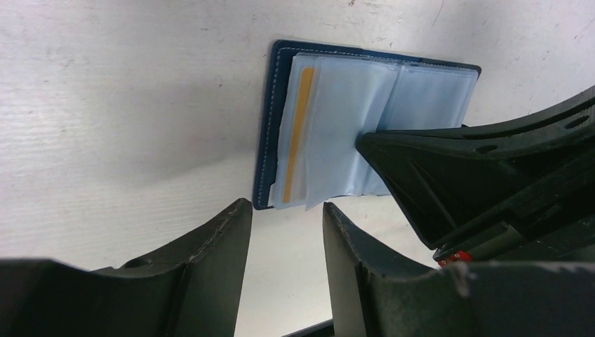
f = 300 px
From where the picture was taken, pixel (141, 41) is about 13.0 centimeters away.
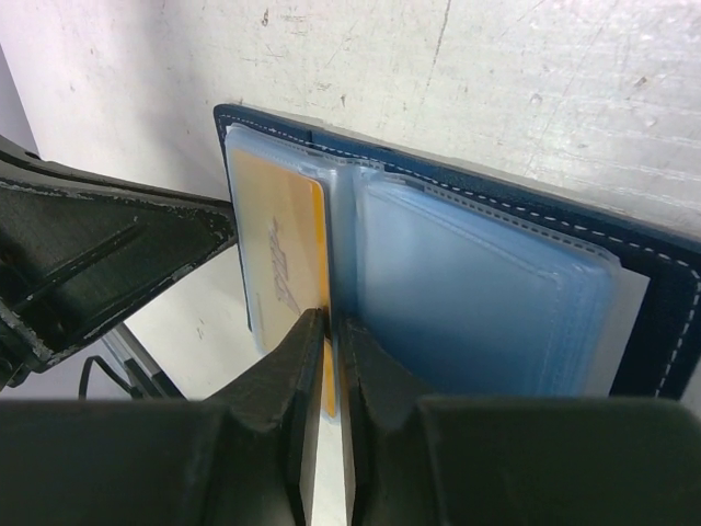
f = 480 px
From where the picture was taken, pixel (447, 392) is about 11.8 centimeters away.
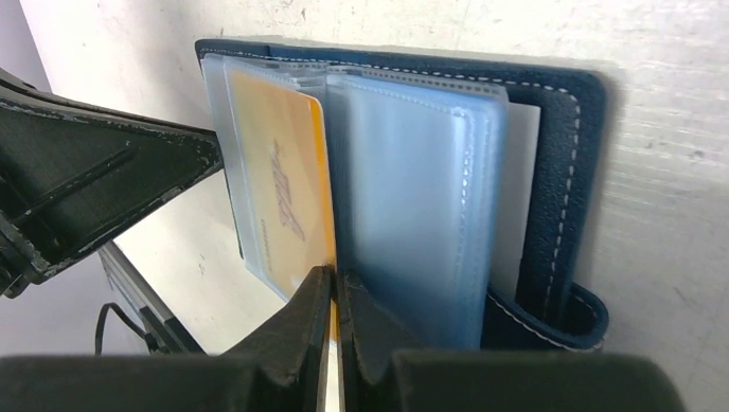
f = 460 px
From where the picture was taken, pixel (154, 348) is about 49.3 centimeters away.
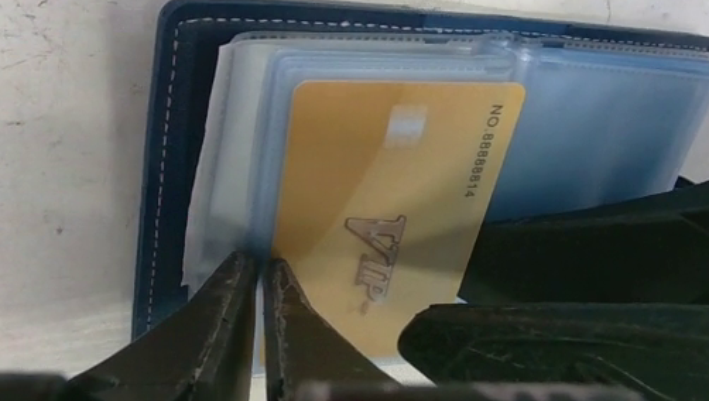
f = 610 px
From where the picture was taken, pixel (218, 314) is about 10.0 centimeters away.
